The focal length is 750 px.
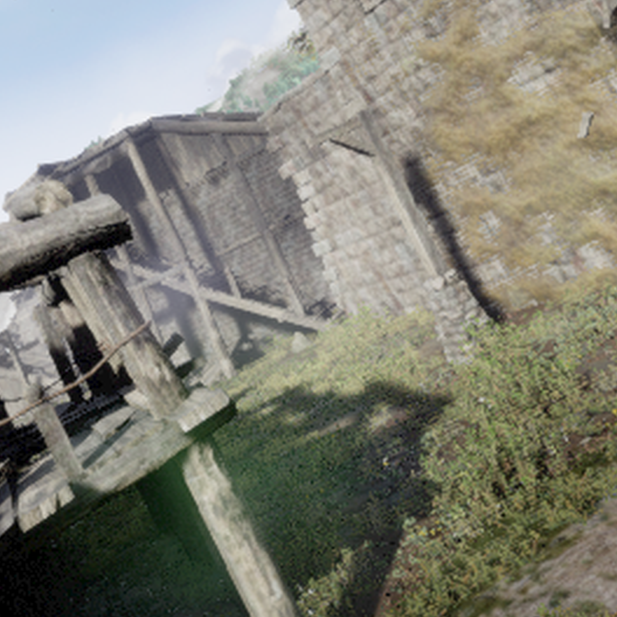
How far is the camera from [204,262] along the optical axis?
2978cm

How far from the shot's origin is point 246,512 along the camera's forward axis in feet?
24.8

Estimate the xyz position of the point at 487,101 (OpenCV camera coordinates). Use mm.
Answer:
(3340, -4041, 14893)

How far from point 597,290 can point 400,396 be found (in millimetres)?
4120

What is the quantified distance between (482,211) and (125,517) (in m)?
9.67

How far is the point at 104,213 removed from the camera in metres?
7.59

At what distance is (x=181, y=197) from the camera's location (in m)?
29.4

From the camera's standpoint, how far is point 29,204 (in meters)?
7.86

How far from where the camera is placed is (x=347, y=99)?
688 inches

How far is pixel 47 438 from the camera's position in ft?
22.9

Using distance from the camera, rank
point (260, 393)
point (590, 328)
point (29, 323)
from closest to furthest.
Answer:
1. point (590, 328)
2. point (260, 393)
3. point (29, 323)

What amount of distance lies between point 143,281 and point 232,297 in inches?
145

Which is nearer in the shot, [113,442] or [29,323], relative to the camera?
[113,442]

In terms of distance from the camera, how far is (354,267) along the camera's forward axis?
2205 centimetres

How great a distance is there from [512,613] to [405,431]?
6.97m

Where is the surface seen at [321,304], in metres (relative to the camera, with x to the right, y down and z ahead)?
(0.28, -0.27, 28.56)

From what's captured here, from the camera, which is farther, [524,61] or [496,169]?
[496,169]

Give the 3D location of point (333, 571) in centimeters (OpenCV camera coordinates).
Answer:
(17, 304, 993)

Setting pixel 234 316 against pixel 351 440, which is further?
pixel 234 316

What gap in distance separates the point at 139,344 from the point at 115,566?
22.3ft

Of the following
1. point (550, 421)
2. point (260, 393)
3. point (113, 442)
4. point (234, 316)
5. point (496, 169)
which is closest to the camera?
point (113, 442)

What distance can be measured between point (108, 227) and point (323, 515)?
5.91 meters

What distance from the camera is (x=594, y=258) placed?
1495cm
